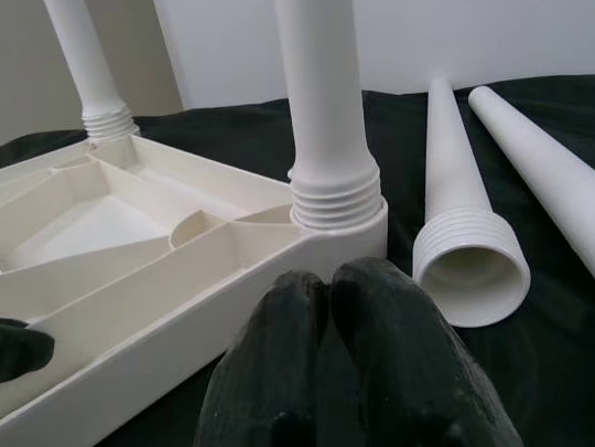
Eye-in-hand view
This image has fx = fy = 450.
Input: Quick one: depth of the spot at pixel (163, 424)?
Options: 0.469 metres | 0.102 metres | 0.170 metres | 0.282 metres
Output: 0.170 metres
Input: What's the straight distance from the spot at pixel (187, 269) over to the spot at pixel (301, 219)?
Options: 0.032 metres | 0.015 metres | 0.066 metres
Output: 0.066 metres
Input: Who's farther from the camera here, the spot at pixel (556, 286) or the spot at pixel (587, 344)?
Options: the spot at pixel (556, 286) | the spot at pixel (587, 344)
Output: the spot at pixel (556, 286)
Input: The spot at pixel (187, 269) — depth?
Options: 0.474 metres | 0.982 metres | 0.229 metres
Output: 0.229 metres
